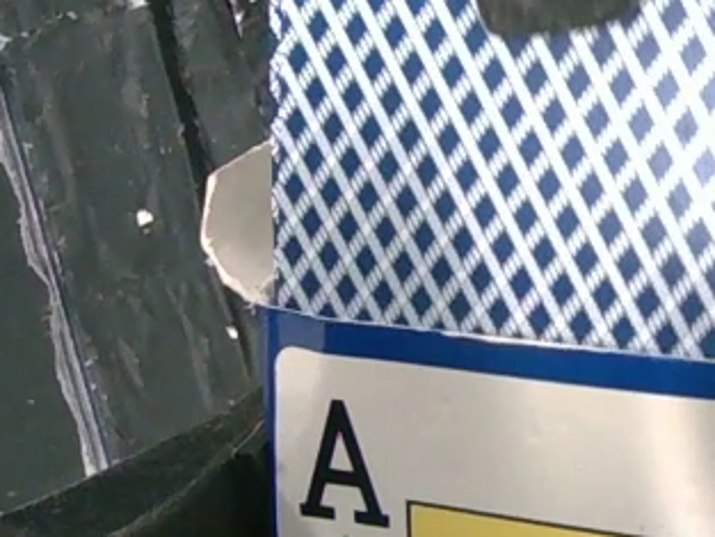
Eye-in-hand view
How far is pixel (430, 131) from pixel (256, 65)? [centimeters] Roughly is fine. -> The 3D distance between pixel (430, 131) and pixel (256, 65) comes to 29 cm.
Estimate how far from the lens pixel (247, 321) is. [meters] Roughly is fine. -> Pixel (247, 321) has a depth from the camera of 0.38 m.
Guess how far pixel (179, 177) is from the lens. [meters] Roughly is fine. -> Relative to the camera, pixel (179, 177) sits at a depth of 0.38 m.
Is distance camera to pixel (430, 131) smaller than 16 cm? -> yes
